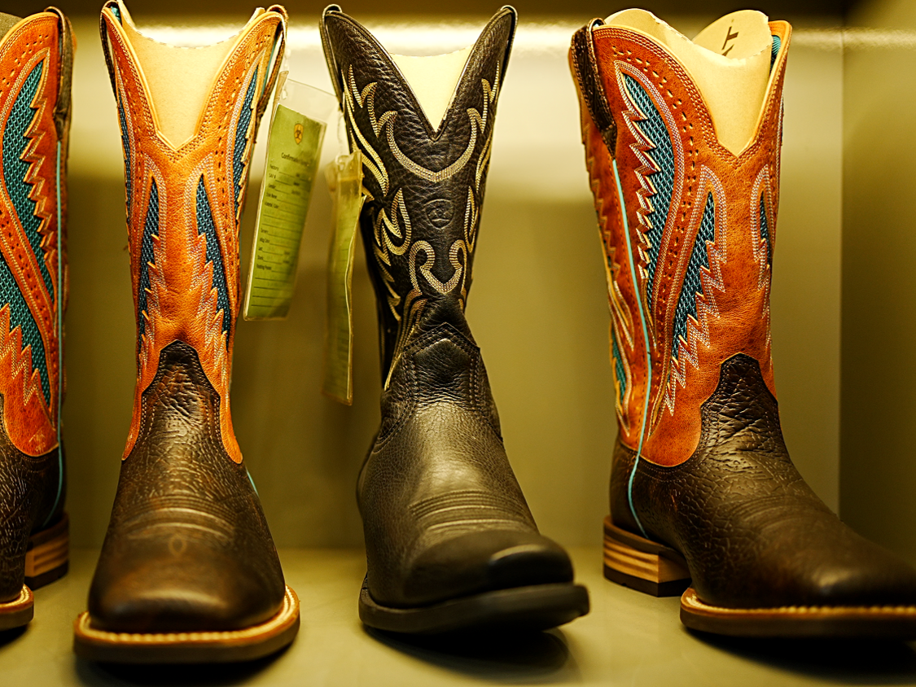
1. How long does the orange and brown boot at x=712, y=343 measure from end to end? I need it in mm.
349
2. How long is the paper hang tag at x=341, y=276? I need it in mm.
152
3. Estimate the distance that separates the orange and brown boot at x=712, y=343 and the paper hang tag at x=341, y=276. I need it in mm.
215
